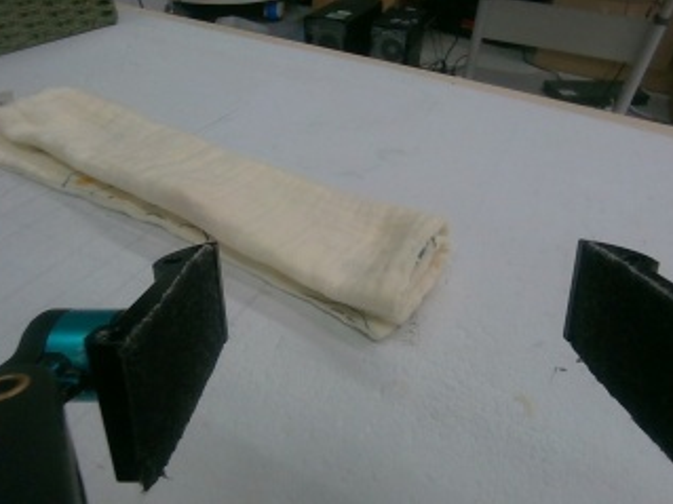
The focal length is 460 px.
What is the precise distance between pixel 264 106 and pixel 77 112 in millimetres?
135

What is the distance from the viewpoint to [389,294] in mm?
188

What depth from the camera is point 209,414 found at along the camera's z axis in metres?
0.17

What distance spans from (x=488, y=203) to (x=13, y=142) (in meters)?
0.30

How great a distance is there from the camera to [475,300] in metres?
0.22

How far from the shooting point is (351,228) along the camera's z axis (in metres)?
0.23

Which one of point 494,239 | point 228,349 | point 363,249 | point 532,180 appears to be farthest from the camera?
point 532,180

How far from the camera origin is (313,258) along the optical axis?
210 mm

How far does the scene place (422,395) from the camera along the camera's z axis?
0.18 m

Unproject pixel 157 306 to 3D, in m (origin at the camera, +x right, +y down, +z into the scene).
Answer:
(-0.028, 0.009, 0.072)

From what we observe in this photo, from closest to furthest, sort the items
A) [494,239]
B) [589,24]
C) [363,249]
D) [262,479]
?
[262,479], [363,249], [494,239], [589,24]

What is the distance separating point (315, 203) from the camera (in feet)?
0.80

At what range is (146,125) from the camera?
30.4 cm

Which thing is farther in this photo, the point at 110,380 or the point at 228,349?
the point at 228,349

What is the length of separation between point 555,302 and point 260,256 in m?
0.14

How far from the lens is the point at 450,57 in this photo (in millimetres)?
2324

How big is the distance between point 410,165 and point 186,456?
8.90 inches

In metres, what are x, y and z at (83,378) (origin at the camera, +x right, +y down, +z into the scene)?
(-0.038, 0.019, 0.070)

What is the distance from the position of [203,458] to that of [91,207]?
171 mm

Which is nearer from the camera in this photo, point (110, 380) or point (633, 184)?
point (110, 380)

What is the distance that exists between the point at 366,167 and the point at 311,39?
156.1cm

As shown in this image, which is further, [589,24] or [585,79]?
[585,79]

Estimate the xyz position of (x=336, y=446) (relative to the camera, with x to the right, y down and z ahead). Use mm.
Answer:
(0, 70, 166)
